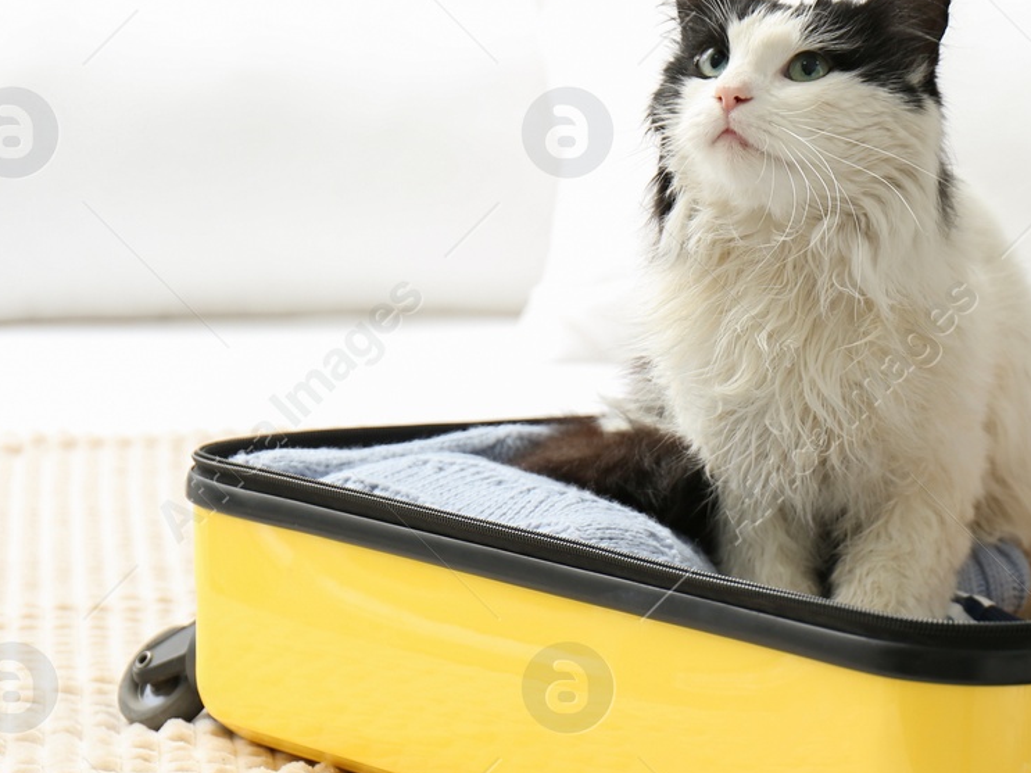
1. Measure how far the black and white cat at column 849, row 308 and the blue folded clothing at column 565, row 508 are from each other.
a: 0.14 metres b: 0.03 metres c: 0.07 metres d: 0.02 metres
a
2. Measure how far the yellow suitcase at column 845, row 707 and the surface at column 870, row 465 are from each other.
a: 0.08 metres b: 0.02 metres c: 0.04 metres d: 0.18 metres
d
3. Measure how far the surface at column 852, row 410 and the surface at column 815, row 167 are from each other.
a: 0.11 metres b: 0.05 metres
a
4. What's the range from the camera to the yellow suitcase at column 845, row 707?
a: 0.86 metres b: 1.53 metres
a
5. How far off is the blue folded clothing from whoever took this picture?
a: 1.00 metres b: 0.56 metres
a
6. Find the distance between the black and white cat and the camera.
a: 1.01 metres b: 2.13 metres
a
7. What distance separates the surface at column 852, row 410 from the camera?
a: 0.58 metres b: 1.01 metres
b
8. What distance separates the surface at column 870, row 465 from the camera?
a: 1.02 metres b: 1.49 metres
a
